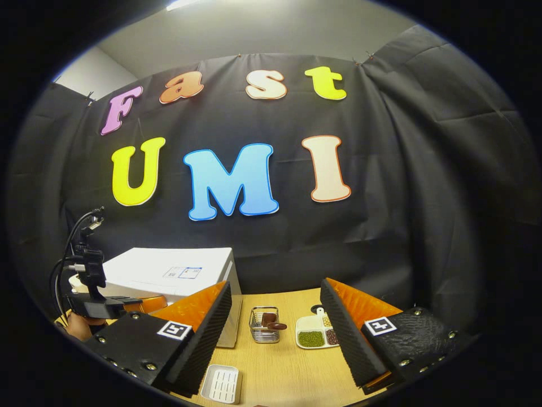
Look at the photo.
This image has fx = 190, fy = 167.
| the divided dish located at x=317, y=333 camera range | 326mm |
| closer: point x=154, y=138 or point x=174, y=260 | Point x=174, y=260 |
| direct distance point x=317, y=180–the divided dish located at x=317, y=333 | 546mm |
